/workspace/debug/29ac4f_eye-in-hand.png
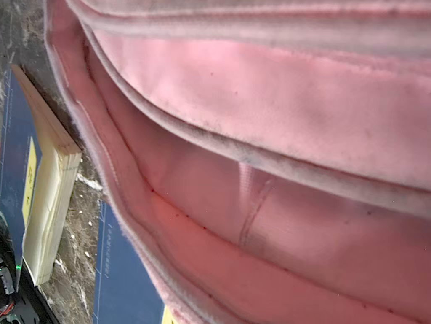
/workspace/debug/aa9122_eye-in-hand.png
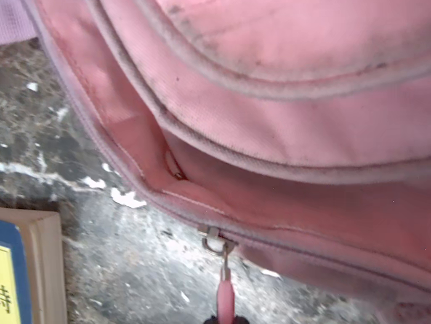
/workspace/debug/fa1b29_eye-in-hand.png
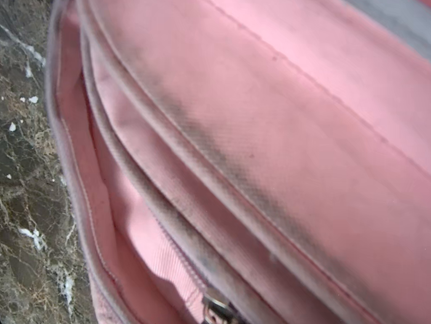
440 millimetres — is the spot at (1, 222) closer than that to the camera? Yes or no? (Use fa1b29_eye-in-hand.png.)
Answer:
Yes
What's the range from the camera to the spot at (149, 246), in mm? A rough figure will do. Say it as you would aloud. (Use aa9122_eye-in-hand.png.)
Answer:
One hundred fifty-nine millimetres
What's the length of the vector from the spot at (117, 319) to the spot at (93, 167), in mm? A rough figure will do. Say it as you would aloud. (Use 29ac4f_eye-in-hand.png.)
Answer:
One hundred twenty millimetres
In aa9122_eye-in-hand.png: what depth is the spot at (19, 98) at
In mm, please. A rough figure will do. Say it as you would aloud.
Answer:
One hundred sixty-seven millimetres
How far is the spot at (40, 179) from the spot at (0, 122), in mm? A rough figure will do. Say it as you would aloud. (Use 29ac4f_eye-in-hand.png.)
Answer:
One hundred sixty millimetres
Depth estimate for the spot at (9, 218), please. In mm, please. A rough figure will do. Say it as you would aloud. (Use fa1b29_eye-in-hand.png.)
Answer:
Two hundred thirty-two millimetres
